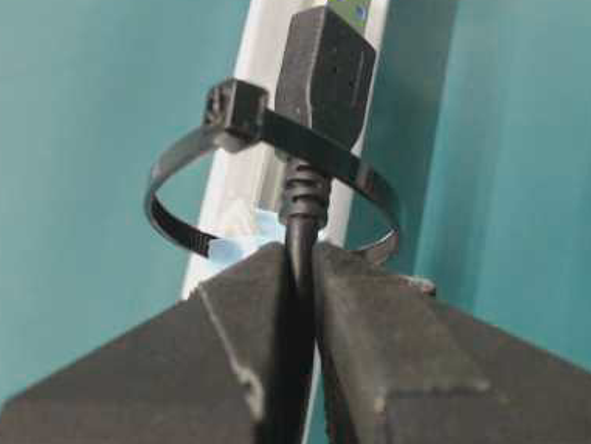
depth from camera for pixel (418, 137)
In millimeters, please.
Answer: 242 mm
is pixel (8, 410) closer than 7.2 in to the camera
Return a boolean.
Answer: true
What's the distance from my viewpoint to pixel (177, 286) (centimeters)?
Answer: 22.2 cm
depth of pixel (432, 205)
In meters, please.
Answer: 0.237 m
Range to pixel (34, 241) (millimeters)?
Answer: 221 mm
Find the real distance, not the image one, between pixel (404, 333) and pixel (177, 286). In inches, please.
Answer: 4.7 in
